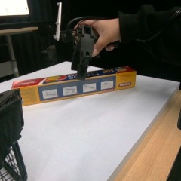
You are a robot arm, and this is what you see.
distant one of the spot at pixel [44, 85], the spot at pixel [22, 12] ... spot at pixel [22, 12]
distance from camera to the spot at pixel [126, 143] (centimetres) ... 29
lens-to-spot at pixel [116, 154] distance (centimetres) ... 26
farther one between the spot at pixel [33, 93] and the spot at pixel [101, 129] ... spot at pixel [33, 93]
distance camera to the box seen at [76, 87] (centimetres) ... 44
